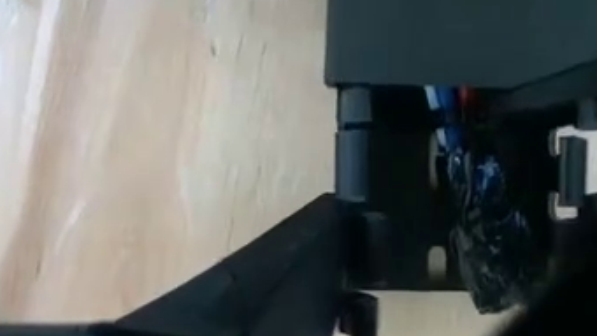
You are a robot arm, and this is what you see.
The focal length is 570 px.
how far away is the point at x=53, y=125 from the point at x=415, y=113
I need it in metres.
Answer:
0.096 m
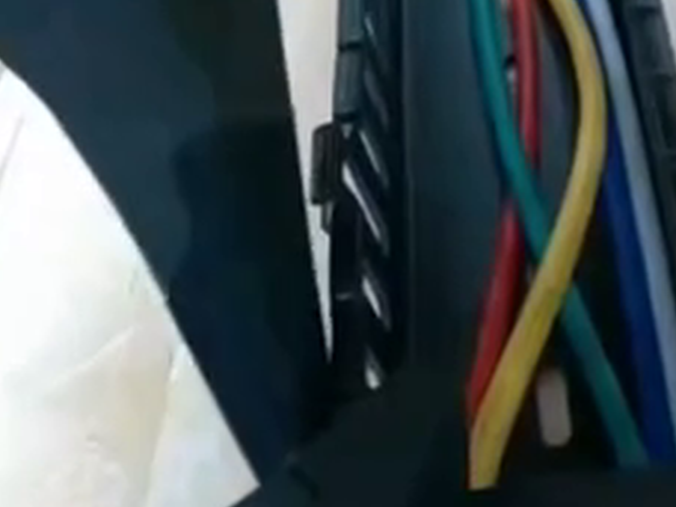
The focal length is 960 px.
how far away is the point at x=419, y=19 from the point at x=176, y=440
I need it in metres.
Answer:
0.087 m
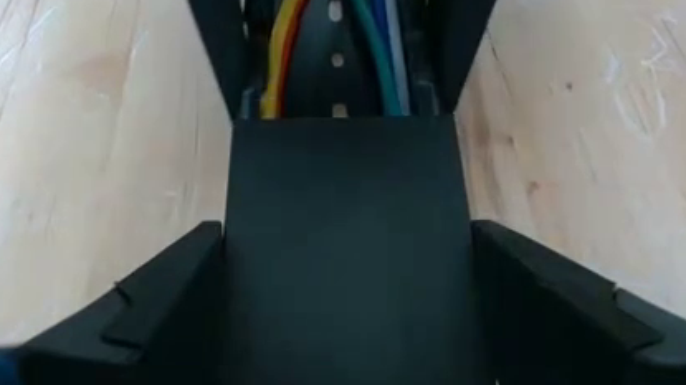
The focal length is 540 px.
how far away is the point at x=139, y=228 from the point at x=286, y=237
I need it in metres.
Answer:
0.074 m
